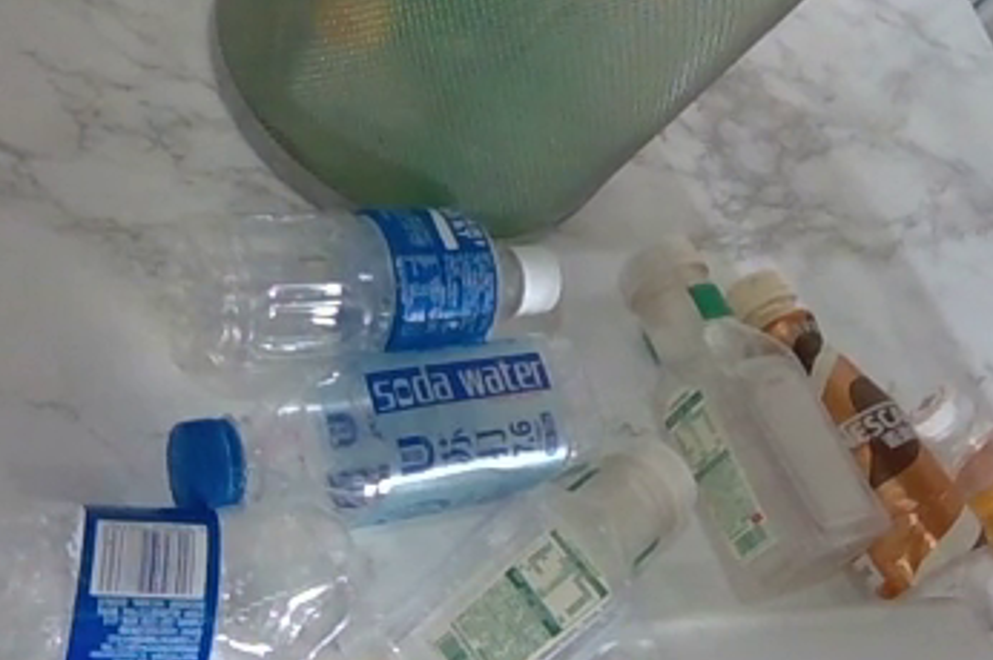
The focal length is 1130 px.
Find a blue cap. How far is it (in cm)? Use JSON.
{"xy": [202, 449], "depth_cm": 38.0}
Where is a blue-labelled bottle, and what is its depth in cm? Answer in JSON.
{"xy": [311, 285], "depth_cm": 41.1}
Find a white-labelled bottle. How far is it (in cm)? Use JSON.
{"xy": [529, 595], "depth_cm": 38.2}
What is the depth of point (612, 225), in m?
0.580
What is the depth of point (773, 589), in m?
0.469
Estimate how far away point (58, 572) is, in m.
0.330
